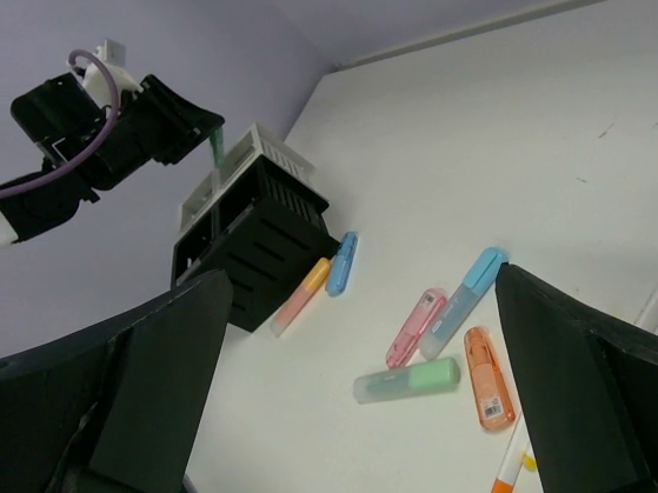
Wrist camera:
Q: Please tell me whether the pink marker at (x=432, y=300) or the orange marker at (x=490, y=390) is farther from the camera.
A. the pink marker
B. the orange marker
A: A. the pink marker
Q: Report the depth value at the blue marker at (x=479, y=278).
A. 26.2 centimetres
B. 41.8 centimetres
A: B. 41.8 centimetres
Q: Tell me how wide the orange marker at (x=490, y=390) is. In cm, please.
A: 2.3 centimetres
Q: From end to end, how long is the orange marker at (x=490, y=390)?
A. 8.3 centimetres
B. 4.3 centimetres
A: A. 8.3 centimetres
